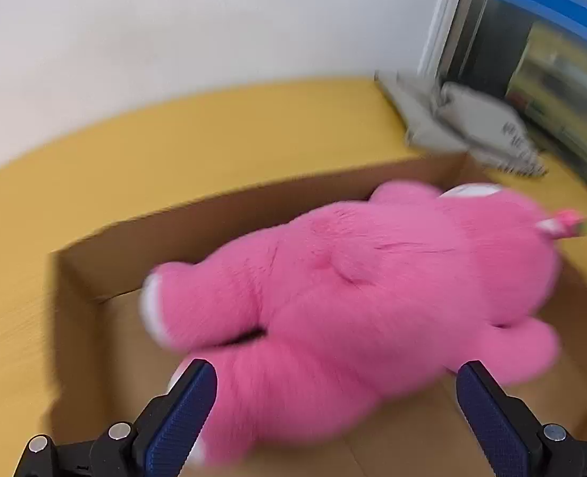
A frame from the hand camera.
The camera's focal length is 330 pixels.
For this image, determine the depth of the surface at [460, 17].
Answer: 687 millimetres.
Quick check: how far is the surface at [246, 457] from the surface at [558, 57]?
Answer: 996 millimetres.
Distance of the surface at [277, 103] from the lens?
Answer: 603 millimetres.
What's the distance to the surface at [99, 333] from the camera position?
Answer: 251 millimetres.
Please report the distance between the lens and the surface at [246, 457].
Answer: 203 millimetres.
